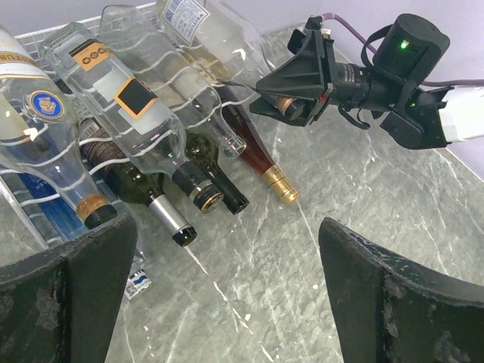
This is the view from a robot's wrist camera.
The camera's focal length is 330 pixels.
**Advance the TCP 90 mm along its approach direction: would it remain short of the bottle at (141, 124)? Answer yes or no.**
yes

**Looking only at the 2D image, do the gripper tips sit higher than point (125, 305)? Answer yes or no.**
Yes.

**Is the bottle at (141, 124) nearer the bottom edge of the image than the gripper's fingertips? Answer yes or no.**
No.

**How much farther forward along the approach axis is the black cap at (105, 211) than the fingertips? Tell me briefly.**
Around 81 mm forward.

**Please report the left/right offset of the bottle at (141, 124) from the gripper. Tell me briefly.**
96 mm to the left or so.

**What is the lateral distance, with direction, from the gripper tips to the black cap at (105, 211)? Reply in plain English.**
Roughly 113 mm to the left for the black cap at (105, 211).

